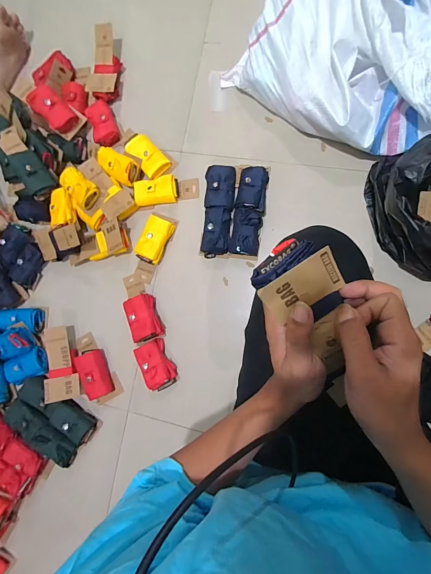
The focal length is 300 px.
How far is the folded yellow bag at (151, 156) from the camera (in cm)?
68.1
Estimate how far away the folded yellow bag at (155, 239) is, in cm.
66.3
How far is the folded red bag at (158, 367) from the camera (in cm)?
63.9
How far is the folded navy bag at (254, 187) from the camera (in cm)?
63.1
